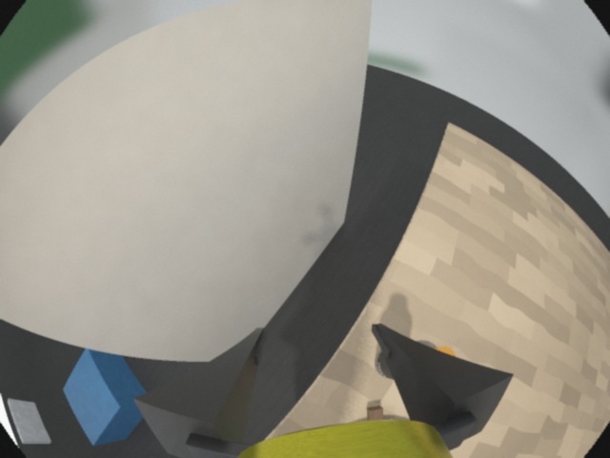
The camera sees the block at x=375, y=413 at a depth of 22.2 cm.
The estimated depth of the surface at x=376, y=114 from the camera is 231.0 cm.
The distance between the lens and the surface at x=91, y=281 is 23.6 cm.
